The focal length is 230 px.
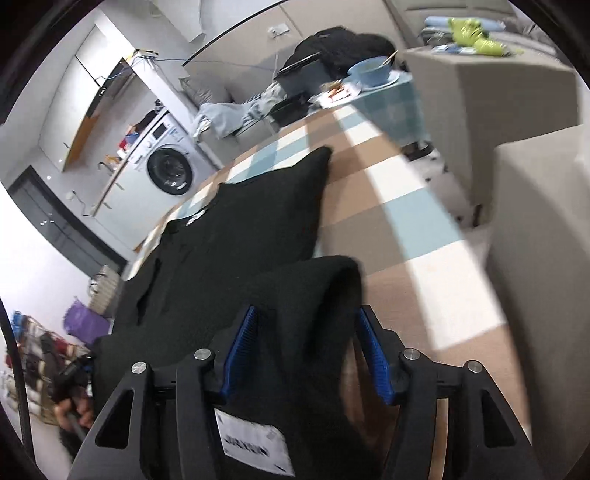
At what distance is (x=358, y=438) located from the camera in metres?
0.088

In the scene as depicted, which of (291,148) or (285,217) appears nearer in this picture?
(285,217)

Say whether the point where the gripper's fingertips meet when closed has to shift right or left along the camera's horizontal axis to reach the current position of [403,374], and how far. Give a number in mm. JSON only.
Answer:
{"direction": "right", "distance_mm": 35}

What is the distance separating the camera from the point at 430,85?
38.4cm

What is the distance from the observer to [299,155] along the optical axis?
330mm

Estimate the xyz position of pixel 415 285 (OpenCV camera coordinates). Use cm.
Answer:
(7.0, 1.9, 13.0)

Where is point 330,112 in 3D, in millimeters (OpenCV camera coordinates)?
(54, -296, 399)

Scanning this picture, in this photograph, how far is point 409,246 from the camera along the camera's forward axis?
148mm

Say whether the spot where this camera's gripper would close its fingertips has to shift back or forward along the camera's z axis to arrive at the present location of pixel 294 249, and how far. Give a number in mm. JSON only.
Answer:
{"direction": "forward", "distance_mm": 63}

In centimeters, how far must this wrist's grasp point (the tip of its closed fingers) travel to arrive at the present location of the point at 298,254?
6.9

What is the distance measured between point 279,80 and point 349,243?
1.129 meters

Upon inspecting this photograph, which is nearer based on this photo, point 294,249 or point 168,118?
point 294,249

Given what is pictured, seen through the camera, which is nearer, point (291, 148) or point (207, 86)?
point (291, 148)

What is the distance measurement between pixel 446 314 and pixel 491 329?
3.1 centimetres

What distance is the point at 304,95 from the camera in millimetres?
799

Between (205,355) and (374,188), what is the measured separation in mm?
191

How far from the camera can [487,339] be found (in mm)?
86

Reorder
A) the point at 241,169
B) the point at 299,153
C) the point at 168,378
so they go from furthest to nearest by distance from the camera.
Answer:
the point at 241,169 → the point at 299,153 → the point at 168,378

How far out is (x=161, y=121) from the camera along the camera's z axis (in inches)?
56.71

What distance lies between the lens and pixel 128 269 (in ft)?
8.704

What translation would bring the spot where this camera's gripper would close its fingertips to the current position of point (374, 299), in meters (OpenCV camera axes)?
(0.044, -0.008, 0.009)

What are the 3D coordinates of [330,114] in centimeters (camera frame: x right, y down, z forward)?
(5.2, -28.6, 39.3)

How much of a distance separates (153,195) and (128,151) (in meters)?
0.621

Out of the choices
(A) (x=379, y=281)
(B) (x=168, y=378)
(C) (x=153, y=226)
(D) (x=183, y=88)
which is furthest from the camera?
(C) (x=153, y=226)

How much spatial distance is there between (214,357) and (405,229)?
0.150 meters

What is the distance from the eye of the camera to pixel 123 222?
2349mm

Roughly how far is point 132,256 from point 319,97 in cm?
352.2
